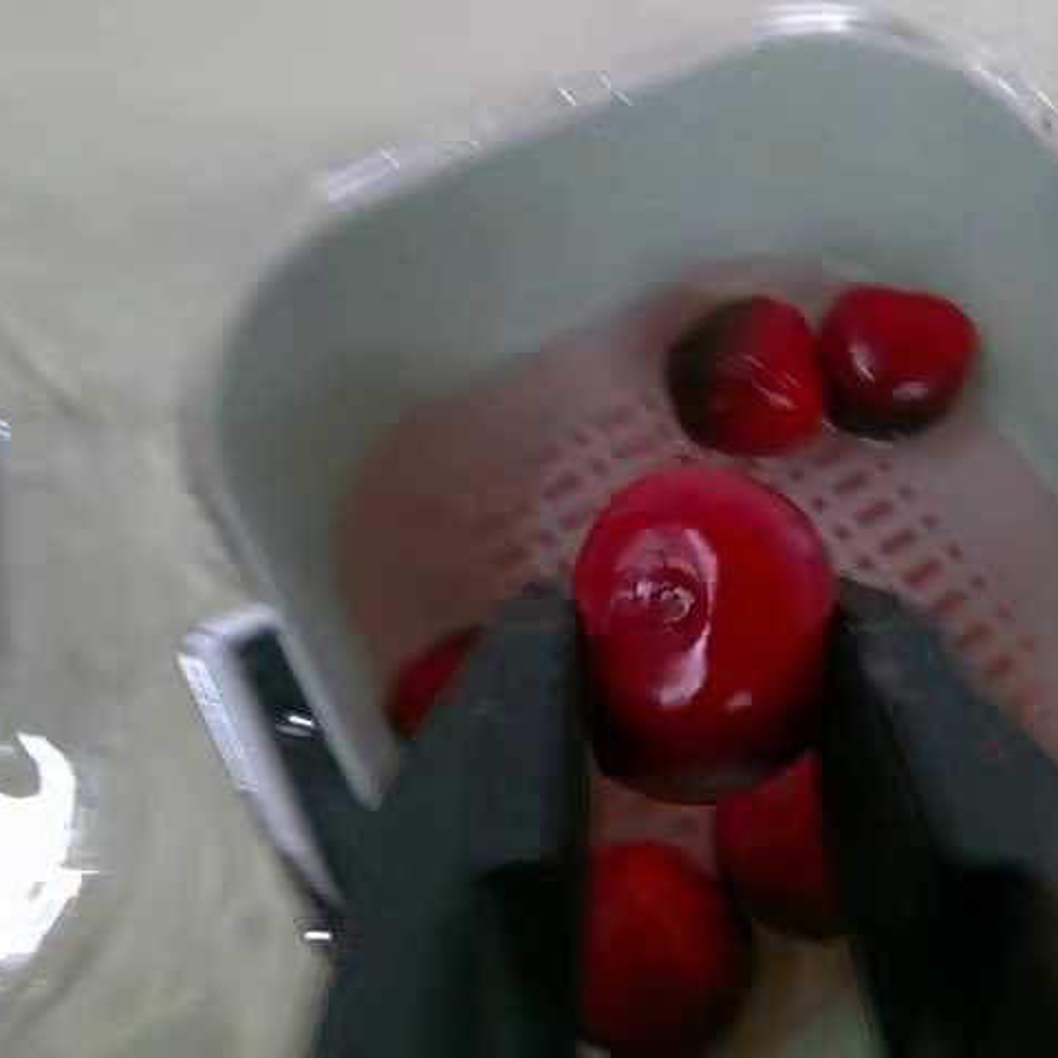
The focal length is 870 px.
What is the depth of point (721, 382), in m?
0.166
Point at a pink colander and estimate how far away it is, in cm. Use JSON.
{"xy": [1008, 576], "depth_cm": 17.5}
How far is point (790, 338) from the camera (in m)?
0.167
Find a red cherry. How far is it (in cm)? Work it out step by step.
Pixel: (702, 576)
Endpoints: (705, 463), (705, 803)
Span in pixels = 803 - 463 = 340 px
Actual span: about 3.4 cm
Distance = focal length * actual span / span in pixels = 870 * 3.4 / 340 = 8.7 cm
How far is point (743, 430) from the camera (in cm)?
16.8
